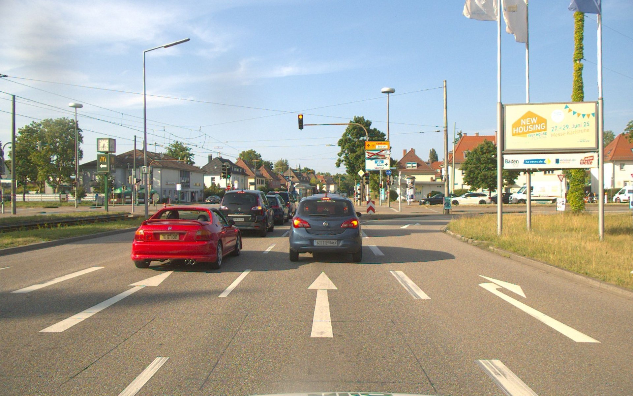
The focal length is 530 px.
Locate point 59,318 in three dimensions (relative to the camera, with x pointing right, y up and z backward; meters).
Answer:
(-3.16, -1.42, -6.42)

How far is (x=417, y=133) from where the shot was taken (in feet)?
137

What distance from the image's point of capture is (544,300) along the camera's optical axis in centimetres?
806

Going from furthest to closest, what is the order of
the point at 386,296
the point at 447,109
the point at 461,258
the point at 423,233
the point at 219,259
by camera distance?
the point at 447,109, the point at 423,233, the point at 461,258, the point at 219,259, the point at 386,296

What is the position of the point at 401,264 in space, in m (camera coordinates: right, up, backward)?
(1.80, -1.50, -12.09)

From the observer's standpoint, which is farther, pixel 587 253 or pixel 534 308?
pixel 587 253

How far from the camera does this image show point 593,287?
9288 mm

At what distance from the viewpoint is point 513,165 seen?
59.0 ft

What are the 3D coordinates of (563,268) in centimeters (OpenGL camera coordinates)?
(494, -144, -1085)

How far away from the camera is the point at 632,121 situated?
195 ft

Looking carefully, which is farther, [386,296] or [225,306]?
[386,296]

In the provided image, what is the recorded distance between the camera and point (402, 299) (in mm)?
7975

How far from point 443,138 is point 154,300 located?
118ft

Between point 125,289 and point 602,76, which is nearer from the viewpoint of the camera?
point 125,289

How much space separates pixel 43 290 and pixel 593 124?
16.7 m

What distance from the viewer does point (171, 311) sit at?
6962mm

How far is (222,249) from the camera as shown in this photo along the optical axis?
11125mm

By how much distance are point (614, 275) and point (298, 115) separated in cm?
3451

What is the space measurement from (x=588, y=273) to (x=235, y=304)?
22.5ft

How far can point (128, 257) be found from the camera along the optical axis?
12609mm

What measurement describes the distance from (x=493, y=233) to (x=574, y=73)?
18.4 metres

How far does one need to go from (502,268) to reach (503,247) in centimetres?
359

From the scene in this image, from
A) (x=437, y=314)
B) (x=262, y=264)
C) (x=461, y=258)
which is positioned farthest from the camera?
(x=461, y=258)
